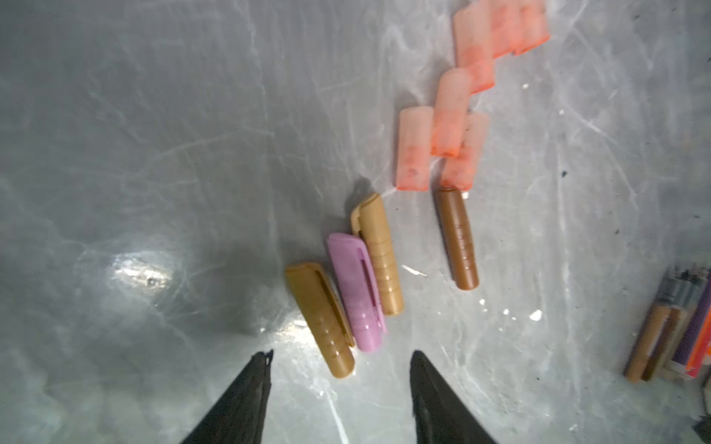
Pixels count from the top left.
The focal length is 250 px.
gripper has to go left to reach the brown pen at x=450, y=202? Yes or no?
No
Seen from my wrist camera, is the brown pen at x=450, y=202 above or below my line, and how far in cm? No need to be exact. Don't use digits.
Up by four centimetres
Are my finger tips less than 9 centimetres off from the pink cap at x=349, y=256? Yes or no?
Yes
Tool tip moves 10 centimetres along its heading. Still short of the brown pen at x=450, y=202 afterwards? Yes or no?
No
